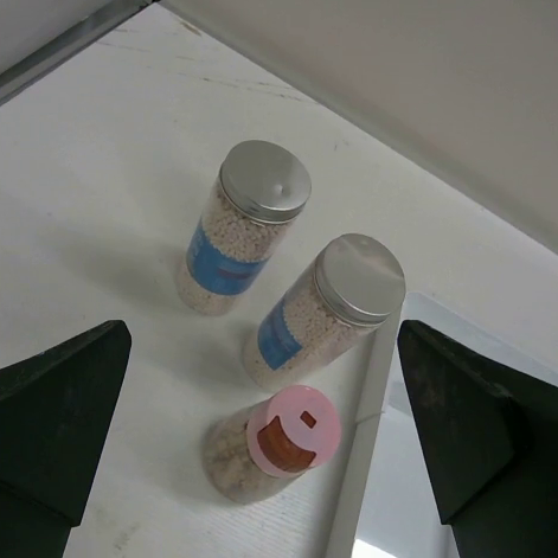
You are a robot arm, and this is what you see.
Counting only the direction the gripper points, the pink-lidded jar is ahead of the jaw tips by 1 cm.
